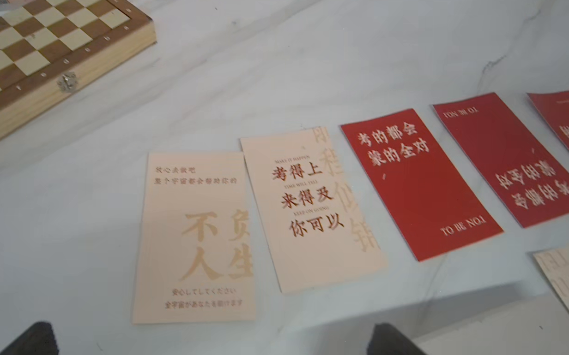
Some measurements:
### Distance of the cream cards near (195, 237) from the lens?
About 25.4 centimetres.

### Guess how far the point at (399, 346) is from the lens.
About 9.2 centimetres.

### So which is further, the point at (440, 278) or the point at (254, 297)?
The point at (440, 278).

